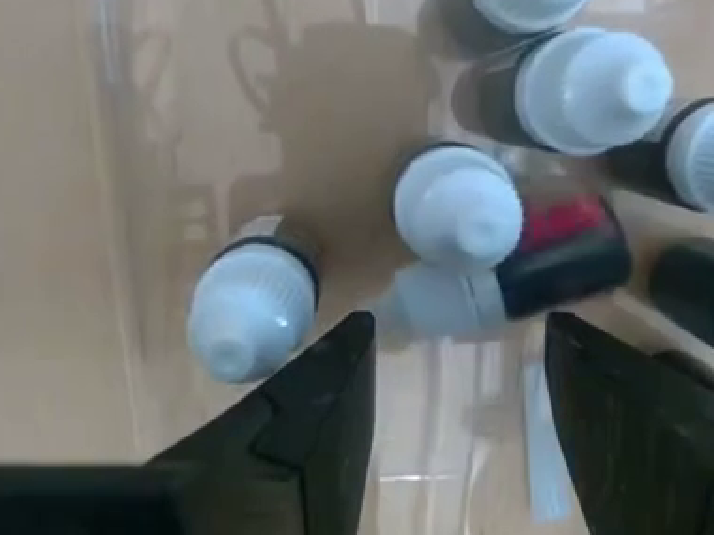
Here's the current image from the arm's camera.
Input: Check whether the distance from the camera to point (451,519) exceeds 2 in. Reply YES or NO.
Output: YES.
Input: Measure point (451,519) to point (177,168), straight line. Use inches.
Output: 3.7 in.
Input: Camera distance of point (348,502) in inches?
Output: 3.4 in.
